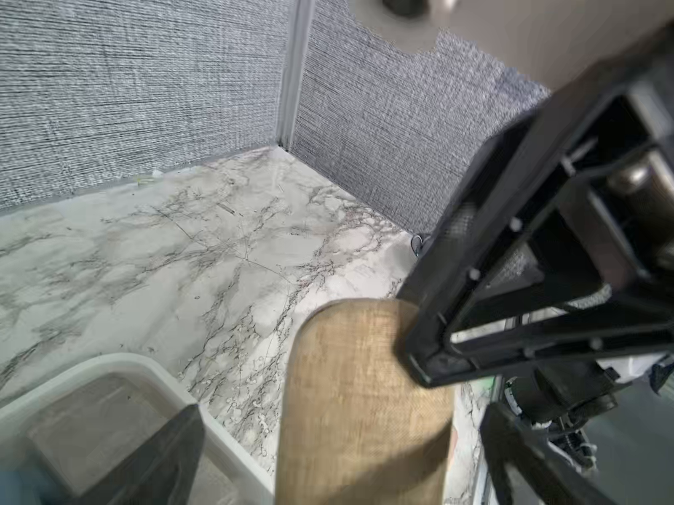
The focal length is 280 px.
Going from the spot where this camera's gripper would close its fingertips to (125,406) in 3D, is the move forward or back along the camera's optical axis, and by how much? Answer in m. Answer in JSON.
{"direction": "forward", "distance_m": 0.134}

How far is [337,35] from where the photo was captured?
614 mm

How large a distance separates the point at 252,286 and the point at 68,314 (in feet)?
0.689

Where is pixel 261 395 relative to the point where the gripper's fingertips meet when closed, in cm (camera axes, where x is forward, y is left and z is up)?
(23.5, 8.8, -10.6)

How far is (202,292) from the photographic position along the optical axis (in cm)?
39.3

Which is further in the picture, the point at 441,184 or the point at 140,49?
the point at 441,184

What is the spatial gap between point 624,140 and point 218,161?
670 mm

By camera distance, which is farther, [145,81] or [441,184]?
[441,184]

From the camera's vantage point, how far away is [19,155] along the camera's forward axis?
16.02 inches

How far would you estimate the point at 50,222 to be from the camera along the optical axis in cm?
39.5

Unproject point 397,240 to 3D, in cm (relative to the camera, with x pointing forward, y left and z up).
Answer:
(62.9, -13.6, 2.4)

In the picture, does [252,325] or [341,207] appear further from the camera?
[341,207]

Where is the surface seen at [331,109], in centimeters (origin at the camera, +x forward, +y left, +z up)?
(69.1, 1.4, 32.6)

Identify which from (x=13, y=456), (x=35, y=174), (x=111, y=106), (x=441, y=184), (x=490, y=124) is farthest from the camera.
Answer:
(x=441, y=184)

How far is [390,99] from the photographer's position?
617 mm

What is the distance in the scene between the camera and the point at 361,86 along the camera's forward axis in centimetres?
63.6

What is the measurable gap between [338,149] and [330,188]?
0.110m

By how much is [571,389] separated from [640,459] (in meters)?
0.253

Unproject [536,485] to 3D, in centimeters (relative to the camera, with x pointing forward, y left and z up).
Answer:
(6.8, -4.8, -5.3)

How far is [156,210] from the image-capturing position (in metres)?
0.471

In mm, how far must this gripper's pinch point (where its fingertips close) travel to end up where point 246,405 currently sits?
269

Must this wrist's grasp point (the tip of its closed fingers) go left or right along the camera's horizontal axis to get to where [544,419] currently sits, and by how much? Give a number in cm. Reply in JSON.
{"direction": "right", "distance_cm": 27.1}

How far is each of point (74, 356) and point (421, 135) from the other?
661mm

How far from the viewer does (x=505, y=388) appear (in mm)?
414

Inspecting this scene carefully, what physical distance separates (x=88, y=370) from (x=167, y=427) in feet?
0.768

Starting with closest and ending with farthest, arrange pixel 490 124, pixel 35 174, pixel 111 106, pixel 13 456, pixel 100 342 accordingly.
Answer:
pixel 13 456 → pixel 100 342 → pixel 35 174 → pixel 111 106 → pixel 490 124

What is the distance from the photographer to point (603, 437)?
42.8 centimetres
